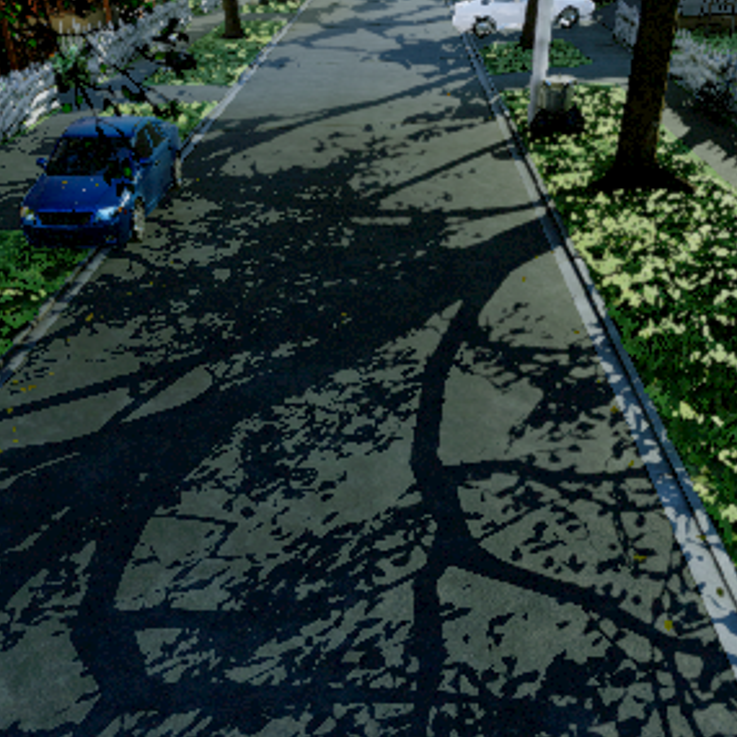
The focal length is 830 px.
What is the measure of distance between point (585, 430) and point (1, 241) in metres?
9.67

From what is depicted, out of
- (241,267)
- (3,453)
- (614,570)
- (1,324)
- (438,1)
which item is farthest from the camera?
(438,1)

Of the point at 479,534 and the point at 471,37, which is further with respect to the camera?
the point at 471,37

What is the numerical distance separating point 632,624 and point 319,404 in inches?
150

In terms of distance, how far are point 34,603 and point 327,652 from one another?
7.50 feet

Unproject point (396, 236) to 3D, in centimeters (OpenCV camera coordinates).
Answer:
(36, -194, 1285)

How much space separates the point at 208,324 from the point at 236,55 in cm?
2130

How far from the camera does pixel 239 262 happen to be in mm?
12072

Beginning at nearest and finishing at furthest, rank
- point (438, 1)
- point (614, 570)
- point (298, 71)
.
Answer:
point (614, 570)
point (298, 71)
point (438, 1)

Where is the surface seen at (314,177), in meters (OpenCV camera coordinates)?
(-1.10, -3.50, 15.78)

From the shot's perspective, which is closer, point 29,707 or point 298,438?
point 29,707

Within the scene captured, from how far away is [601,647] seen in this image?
18.5 feet

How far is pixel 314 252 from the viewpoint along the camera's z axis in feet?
40.5

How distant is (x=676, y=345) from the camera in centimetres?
938

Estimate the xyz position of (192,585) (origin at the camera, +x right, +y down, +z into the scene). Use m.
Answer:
(-1.37, 1.68, 6.13)

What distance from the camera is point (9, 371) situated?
9.28m

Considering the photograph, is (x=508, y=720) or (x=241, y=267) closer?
(x=508, y=720)

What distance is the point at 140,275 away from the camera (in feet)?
38.5

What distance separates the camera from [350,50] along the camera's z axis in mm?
28805

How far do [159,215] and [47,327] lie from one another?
14.2 feet

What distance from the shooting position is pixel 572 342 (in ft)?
31.7

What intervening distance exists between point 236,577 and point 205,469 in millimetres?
1538

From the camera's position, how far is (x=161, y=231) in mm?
13391
